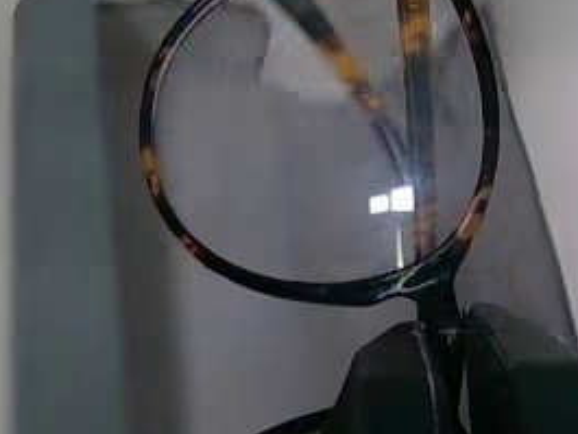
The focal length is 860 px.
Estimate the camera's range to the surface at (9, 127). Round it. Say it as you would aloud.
twenty centimetres
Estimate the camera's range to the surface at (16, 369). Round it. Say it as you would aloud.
seventeen centimetres
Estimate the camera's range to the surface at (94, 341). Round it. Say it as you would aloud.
seventeen centimetres
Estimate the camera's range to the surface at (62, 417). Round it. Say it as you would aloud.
sixteen centimetres
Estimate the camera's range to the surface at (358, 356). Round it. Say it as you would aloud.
eight centimetres
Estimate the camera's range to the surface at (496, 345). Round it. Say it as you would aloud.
eight centimetres
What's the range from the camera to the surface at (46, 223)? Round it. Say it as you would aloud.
nineteen centimetres
